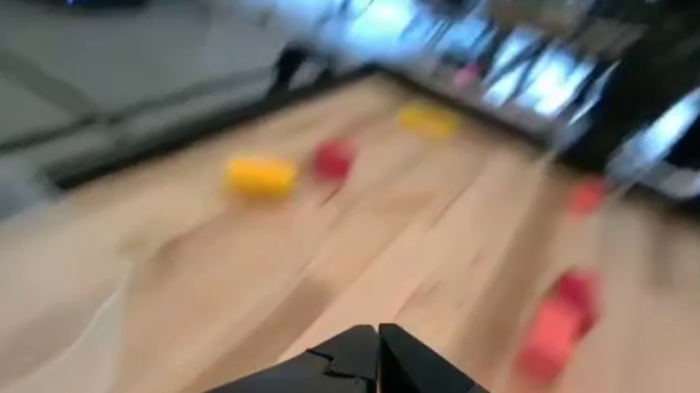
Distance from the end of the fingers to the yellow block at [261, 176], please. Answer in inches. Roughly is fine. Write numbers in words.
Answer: fourteen inches
